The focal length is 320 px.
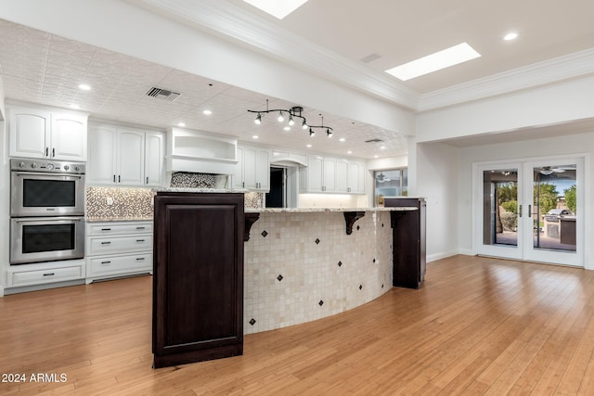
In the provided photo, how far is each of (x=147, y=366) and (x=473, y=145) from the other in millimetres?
7770

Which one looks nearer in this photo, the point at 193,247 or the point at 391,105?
the point at 193,247

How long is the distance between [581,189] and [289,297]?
21.5ft

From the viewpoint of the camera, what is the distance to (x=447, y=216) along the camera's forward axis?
7.38m

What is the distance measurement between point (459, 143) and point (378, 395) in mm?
6508

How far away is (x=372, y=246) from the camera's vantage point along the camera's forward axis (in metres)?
4.06

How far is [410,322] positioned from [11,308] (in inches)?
177

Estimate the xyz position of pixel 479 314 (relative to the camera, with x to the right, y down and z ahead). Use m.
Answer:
(2.00, 1.29, 3.54)

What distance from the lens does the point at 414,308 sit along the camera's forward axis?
12.2 ft

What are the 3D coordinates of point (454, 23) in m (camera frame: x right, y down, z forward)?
(1.70, -1.89, 3.48)

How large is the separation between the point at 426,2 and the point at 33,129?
5.11 metres

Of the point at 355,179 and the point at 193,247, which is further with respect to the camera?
the point at 355,179

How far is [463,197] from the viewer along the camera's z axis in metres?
7.82

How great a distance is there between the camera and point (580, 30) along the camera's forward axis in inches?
140

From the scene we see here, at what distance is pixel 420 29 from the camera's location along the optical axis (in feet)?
11.8

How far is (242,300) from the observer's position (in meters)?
2.59

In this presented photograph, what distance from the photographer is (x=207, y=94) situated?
151 inches

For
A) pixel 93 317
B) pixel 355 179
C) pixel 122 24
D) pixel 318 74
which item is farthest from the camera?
pixel 355 179

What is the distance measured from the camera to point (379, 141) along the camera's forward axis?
6551mm

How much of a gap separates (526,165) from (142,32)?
24.7ft

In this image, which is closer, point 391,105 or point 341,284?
point 341,284

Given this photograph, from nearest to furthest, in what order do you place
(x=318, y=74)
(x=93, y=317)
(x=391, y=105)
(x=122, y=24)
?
(x=122, y=24), (x=93, y=317), (x=318, y=74), (x=391, y=105)

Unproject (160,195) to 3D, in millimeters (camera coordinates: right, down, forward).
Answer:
(-1002, -20, 2357)
